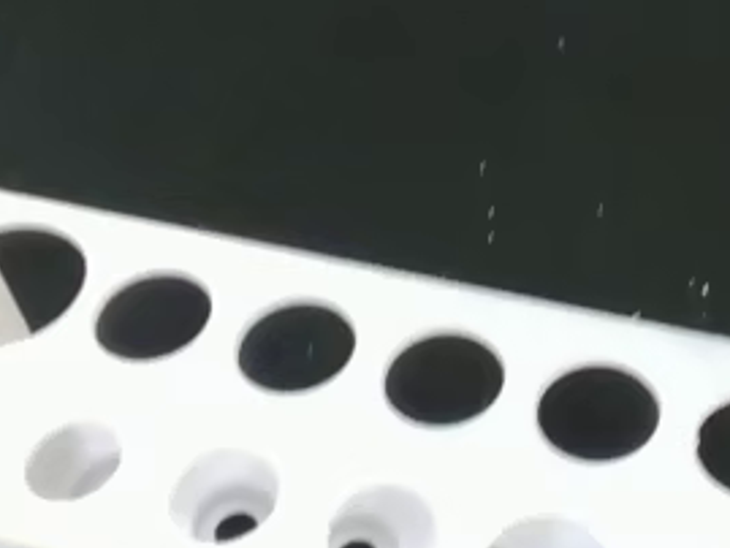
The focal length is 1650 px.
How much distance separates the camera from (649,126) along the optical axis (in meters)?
0.451

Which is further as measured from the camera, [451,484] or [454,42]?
[454,42]

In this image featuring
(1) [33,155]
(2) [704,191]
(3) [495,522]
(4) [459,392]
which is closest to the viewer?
(3) [495,522]

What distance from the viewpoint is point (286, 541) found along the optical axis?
28.4cm

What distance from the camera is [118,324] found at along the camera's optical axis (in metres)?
0.326

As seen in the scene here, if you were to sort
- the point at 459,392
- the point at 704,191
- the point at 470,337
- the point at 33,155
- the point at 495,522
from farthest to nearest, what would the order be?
the point at 33,155
the point at 704,191
the point at 459,392
the point at 470,337
the point at 495,522

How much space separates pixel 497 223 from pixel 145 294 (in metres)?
0.134

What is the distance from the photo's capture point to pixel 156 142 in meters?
0.468

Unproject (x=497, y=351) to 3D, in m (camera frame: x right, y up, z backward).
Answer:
(0.024, -0.014, -0.304)

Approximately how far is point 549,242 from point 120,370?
15.3 cm

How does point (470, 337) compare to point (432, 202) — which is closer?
point (470, 337)

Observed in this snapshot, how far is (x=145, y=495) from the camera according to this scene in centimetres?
29.3

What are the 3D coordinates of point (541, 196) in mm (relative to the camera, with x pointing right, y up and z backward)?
(47, 21, -440)

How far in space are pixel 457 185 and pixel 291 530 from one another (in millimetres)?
178

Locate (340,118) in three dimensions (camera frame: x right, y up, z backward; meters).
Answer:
(-0.007, 0.044, -0.466)

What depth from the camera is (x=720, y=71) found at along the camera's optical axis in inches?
18.12

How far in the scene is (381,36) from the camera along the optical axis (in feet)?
1.587

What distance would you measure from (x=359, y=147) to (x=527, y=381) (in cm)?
17.1

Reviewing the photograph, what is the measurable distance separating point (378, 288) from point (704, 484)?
0.239ft

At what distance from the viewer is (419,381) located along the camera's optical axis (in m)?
0.341

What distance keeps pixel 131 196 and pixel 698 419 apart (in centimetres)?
21.1

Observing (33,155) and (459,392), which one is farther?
(33,155)

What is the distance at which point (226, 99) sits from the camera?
476mm
